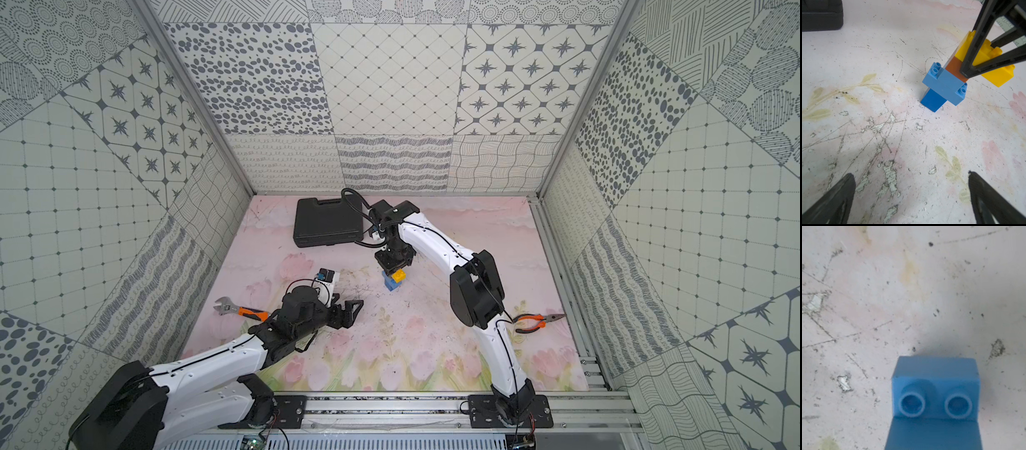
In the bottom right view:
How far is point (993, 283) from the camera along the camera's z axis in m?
0.153

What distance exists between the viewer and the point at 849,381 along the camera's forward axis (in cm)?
18.1

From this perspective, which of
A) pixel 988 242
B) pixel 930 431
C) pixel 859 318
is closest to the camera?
pixel 930 431

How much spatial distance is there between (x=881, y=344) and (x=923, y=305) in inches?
1.22

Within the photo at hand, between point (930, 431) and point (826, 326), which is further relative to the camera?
point (826, 326)

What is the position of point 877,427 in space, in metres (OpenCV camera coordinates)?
(-0.022, 0.051, 0.187)

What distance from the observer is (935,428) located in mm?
106

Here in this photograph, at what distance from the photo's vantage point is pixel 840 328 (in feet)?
0.565

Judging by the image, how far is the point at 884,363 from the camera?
6.84 inches

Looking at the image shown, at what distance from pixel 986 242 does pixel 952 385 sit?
0.238 feet

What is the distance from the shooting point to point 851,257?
16.0 centimetres

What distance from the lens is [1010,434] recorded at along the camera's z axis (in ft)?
0.571

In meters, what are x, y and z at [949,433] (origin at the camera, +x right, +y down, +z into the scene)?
(0.012, 0.030, 0.103)

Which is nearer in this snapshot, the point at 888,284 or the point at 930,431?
the point at 930,431

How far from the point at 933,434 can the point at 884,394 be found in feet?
0.265

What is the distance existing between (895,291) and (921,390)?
0.067 meters

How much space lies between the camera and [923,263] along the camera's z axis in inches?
6.12

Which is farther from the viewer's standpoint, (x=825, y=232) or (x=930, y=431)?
(x=825, y=232)

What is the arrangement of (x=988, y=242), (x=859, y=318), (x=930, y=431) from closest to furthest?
1. (x=930, y=431)
2. (x=988, y=242)
3. (x=859, y=318)

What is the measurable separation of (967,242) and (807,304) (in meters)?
0.089

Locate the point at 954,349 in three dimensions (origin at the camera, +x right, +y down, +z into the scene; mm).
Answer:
(22, 6, 165)

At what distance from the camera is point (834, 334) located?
0.570ft

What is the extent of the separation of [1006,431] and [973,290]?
7.8 cm
